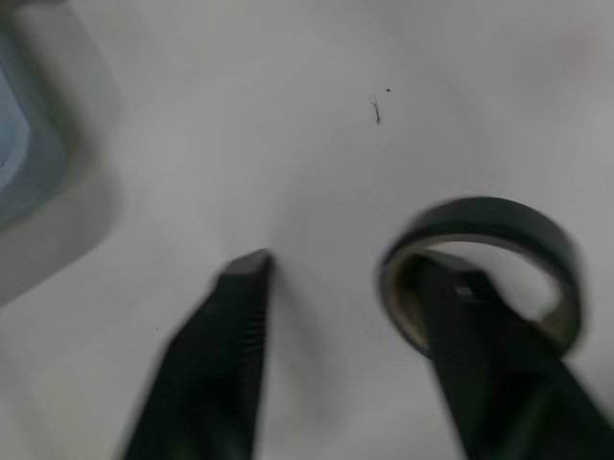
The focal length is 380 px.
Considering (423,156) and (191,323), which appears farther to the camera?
(423,156)

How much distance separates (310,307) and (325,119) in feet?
0.164

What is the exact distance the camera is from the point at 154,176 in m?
0.099

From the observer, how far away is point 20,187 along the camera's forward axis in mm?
87

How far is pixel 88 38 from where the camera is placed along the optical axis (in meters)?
0.104

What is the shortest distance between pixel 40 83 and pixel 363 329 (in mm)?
108

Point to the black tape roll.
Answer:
(490, 218)

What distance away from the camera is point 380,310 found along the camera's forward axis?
9.5 cm

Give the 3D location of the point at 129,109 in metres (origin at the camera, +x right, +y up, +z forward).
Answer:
(-0.048, 0.032, 0.101)

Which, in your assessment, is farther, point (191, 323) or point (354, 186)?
point (354, 186)

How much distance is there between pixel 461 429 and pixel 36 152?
106 mm

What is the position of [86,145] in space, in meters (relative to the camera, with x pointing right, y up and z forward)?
(-0.059, 0.022, 0.099)

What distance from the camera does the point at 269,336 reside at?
0.090 m

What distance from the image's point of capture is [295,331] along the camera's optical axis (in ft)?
0.309

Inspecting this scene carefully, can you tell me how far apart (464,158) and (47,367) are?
0.393 feet

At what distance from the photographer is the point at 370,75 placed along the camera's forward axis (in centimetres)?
10.3

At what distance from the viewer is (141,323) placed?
9.5 centimetres
